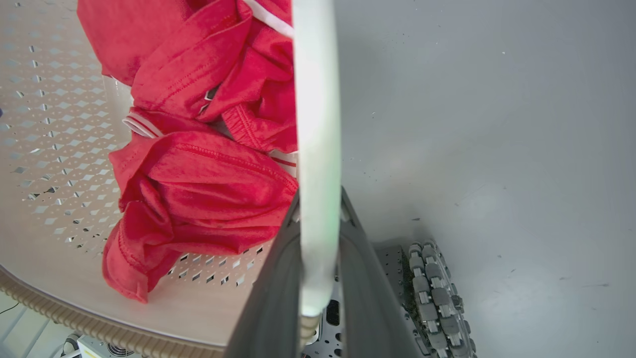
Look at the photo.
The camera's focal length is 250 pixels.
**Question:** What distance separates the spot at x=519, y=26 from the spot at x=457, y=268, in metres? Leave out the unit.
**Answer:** 0.43

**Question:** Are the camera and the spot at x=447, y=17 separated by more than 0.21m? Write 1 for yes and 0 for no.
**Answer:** 1

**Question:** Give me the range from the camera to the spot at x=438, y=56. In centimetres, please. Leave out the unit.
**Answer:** 37

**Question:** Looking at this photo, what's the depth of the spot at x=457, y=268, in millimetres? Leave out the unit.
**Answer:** 497

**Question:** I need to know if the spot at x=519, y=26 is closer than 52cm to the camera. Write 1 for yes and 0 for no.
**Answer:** 1

